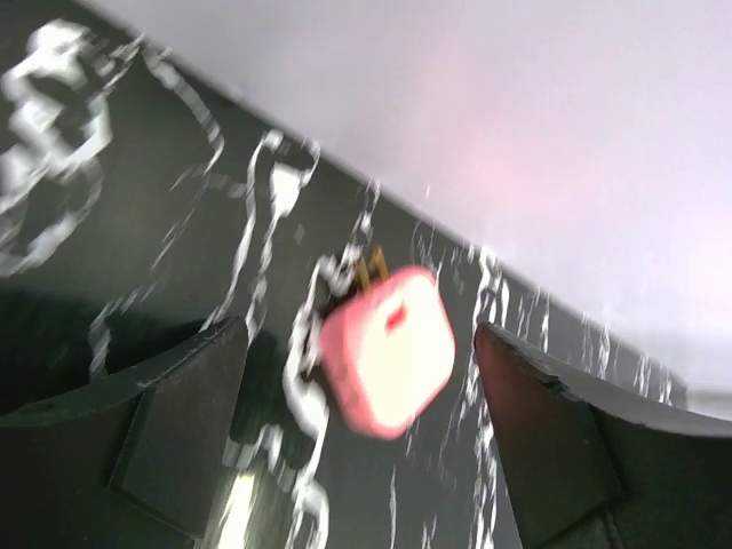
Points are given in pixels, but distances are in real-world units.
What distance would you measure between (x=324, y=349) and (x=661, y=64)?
145 millimetres

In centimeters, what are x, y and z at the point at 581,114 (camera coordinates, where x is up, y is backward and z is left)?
(5.5, -14.7, -7.1)

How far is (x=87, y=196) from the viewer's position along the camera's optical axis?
5.00 inches

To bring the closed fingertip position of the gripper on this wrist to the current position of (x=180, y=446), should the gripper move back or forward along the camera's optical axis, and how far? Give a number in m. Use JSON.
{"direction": "back", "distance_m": 0.053}

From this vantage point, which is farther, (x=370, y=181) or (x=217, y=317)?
(x=370, y=181)

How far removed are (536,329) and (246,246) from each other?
0.237 meters

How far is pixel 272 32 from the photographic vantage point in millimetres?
134

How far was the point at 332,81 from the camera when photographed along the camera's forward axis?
0.151 metres

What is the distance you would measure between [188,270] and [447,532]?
0.608 ft

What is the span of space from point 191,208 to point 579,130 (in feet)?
0.448

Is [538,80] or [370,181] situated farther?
[370,181]

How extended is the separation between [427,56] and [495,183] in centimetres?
8.1

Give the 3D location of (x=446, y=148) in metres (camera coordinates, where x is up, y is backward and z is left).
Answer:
(0.053, -0.179, -0.032)

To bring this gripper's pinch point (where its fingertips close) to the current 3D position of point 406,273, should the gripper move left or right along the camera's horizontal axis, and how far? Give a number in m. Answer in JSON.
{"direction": "right", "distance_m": 0.020}

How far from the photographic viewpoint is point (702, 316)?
0.345 metres

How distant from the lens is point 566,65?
0.128 meters

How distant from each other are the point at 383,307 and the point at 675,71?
0.405 feet

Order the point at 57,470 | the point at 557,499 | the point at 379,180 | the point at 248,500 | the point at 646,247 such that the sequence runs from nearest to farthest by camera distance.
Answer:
the point at 57,470, the point at 557,499, the point at 248,500, the point at 379,180, the point at 646,247

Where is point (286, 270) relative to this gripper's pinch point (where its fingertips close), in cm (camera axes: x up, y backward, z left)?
(2.2, -2.4, 3.0)

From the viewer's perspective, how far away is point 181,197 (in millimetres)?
147

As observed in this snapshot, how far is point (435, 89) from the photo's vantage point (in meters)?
0.147

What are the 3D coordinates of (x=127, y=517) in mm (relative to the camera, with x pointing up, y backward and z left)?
(-41, -76, 42)

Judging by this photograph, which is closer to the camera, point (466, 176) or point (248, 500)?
point (248, 500)

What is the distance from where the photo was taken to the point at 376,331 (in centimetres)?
18.2

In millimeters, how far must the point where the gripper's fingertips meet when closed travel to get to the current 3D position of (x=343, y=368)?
31

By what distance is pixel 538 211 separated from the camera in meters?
0.218

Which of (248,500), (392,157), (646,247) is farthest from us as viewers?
(646,247)
